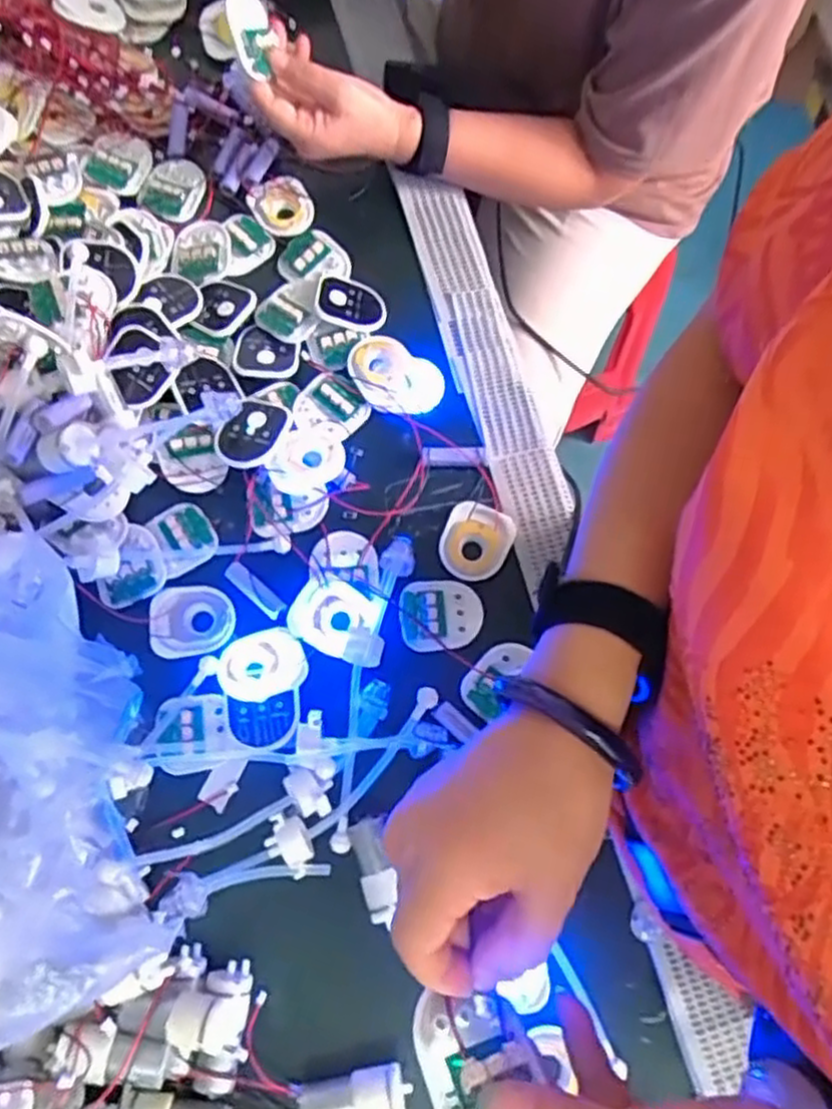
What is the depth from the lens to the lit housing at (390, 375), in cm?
59.2
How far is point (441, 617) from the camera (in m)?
0.538
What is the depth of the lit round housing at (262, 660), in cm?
52.2
